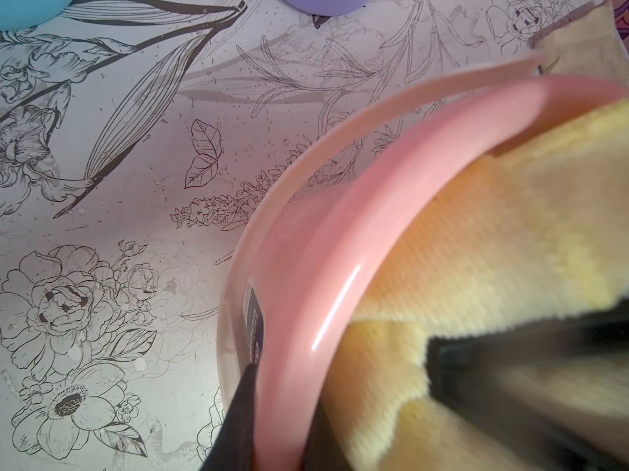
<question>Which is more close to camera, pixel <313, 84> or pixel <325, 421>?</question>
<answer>Pixel <325, 421> is nearer the lens.</answer>
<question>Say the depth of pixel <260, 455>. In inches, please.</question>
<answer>It's roughly 2.4 inches from the lens.</answer>
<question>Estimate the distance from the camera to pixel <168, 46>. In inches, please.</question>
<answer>About 9.5 inches.</answer>
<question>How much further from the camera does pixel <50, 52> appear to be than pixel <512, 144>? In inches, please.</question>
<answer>That's about 5.4 inches.</answer>
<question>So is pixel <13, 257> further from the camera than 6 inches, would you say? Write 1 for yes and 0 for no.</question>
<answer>1</answer>
